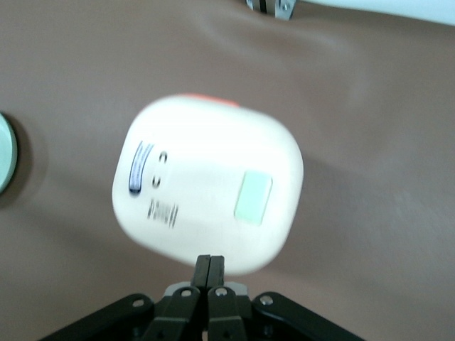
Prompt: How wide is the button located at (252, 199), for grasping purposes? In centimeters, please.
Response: roughly 2.8 cm

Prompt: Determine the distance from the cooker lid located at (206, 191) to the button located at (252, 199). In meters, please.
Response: That's roughly 0.044 m.

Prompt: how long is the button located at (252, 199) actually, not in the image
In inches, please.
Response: I'd say 1.9 in.

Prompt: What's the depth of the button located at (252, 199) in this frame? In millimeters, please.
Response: Maybe 256 mm.

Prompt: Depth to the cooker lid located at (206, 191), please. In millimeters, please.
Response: The depth is 261 mm.

